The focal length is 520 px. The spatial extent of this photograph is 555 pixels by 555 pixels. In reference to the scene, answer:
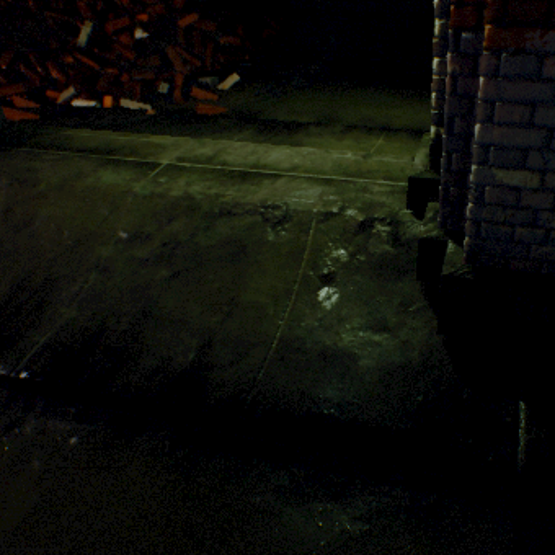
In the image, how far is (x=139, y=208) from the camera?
3.56m

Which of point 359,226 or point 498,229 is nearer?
point 498,229

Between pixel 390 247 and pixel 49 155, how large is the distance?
8.91 ft

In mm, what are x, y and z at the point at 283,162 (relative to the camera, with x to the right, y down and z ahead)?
(65, -818, 3711)

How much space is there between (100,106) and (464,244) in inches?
202

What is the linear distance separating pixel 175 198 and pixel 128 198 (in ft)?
1.08

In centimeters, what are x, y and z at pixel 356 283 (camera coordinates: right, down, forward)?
(46, 3, 291)

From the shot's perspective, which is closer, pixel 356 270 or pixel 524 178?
pixel 524 178

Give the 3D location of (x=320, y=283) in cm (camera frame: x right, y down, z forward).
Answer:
(26, 3, 297)

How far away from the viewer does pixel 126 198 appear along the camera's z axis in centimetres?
362

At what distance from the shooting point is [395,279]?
2849 mm

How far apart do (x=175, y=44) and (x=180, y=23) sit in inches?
13.5

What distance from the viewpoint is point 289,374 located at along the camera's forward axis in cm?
265

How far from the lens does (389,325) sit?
272cm

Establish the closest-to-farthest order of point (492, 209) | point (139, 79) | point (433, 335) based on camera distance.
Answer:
point (492, 209) → point (433, 335) → point (139, 79)

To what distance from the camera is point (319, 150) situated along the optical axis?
12.4 ft

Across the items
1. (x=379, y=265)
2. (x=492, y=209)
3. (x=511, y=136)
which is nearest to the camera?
(x=511, y=136)

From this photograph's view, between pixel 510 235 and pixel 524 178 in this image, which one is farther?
pixel 510 235

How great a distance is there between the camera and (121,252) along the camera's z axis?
11.3 ft

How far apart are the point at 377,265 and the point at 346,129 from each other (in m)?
2.36

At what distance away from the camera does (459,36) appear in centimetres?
205

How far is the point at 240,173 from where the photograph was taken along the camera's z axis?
3648mm

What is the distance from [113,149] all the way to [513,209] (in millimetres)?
3092
